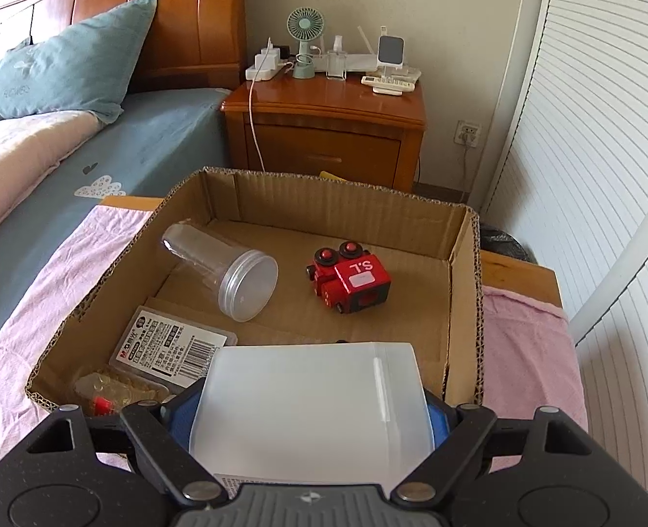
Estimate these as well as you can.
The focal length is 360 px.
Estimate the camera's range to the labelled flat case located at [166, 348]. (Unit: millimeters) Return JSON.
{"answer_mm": 236}

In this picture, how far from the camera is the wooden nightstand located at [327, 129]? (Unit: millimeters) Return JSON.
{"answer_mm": 807}

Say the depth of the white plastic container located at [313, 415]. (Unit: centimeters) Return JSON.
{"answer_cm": 10.3}

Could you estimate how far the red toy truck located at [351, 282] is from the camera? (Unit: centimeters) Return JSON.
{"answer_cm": 26.6}

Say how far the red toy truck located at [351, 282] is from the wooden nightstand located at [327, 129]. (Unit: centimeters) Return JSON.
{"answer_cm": 63.2}

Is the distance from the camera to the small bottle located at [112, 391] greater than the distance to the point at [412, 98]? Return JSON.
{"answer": false}

